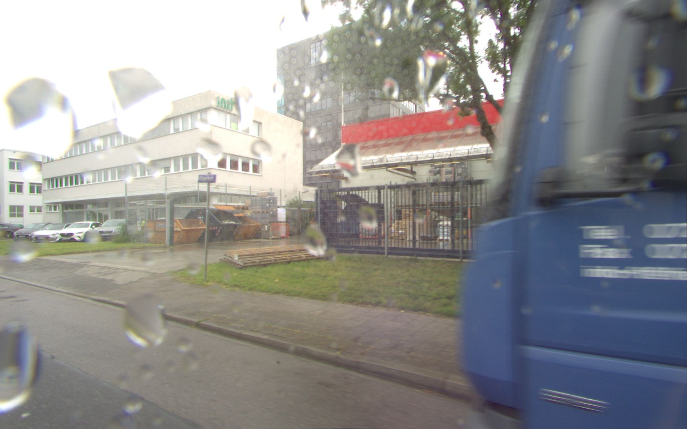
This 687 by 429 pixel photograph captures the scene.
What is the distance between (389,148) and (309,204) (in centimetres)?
1254

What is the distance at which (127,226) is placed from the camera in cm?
2149

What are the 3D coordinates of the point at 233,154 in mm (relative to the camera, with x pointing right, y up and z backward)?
(-10269, 5944, -32545)

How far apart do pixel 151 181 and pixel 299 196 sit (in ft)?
49.8

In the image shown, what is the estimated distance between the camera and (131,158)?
3747 cm

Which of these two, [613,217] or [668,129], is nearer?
[613,217]

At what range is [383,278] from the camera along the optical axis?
8730 mm

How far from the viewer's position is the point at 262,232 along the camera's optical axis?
84.6 feet

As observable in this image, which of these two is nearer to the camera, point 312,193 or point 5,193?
point 312,193

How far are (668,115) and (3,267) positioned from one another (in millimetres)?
18123

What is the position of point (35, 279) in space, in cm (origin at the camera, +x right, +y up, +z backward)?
(-892, -163, -1017)

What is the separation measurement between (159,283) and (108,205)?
43341mm

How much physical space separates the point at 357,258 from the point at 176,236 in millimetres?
13483

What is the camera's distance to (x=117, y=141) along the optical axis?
39483 millimetres

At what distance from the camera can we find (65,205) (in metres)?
46.5

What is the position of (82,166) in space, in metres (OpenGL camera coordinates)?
(-32.38, 6.51, -43.49)

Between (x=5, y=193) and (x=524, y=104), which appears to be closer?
(x=524, y=104)

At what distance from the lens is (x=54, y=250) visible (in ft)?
56.0

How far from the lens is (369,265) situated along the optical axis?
1063 centimetres

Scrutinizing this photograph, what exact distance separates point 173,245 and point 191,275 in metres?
10.9

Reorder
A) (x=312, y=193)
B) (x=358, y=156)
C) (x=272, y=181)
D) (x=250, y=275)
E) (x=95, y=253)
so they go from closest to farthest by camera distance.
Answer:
(x=250, y=275), (x=95, y=253), (x=358, y=156), (x=272, y=181), (x=312, y=193)

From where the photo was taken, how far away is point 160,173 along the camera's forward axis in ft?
123

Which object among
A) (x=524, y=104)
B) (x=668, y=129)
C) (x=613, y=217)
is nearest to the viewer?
(x=613, y=217)
